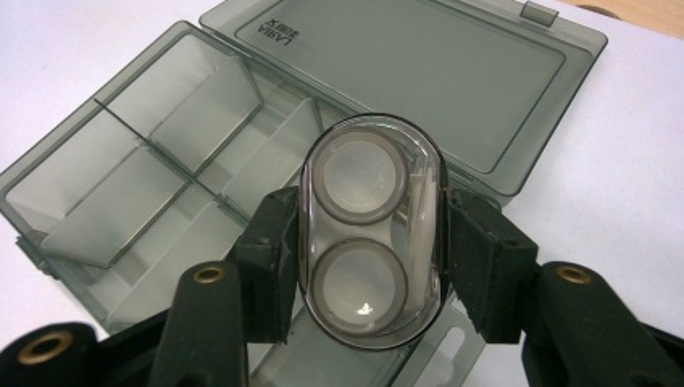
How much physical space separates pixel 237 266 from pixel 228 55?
16.4 centimetres

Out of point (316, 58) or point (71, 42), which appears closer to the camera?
point (316, 58)

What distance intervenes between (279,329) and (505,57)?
8.06 inches

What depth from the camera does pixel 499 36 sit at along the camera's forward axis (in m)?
0.21

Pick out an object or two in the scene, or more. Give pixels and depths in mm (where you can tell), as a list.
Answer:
- white tabletop (613, 194): 175 mm
- open grey compartment box (163, 170): 178 mm
- clear oval case (371, 231)

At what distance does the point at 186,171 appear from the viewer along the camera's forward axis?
0.632 feet

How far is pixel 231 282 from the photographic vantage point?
0.06m

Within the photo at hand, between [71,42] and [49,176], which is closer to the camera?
[49,176]

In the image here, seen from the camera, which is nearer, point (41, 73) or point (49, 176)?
point (49, 176)

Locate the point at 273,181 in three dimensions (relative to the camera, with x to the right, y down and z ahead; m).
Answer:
(-0.034, -0.006, 0.176)

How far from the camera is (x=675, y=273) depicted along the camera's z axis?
0.521 ft

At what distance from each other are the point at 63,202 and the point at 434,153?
0.680ft

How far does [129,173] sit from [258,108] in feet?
0.27

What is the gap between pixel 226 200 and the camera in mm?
152

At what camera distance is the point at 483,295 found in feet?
0.23

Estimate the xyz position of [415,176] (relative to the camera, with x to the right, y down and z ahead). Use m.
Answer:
(0.018, -0.004, 0.083)

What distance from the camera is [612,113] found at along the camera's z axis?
191mm

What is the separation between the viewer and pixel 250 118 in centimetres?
21.2
